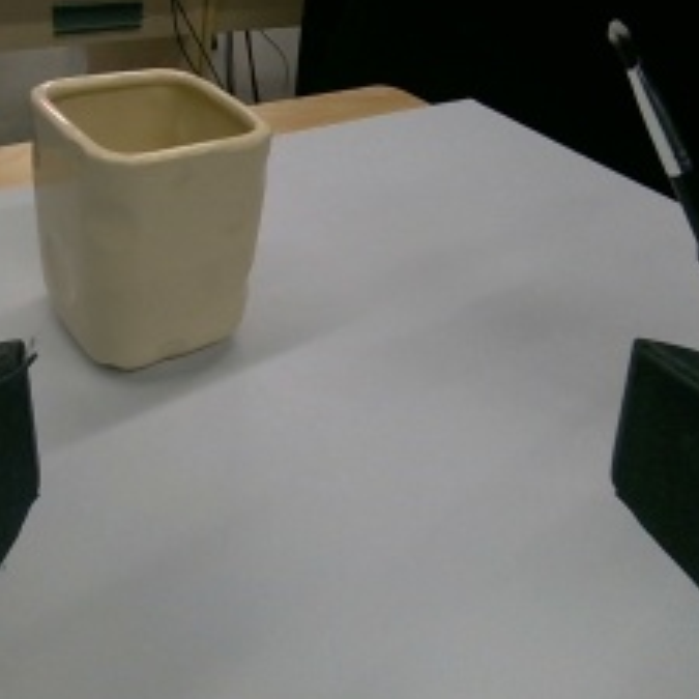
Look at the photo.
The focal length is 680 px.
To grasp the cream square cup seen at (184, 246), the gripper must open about 0.094 m.
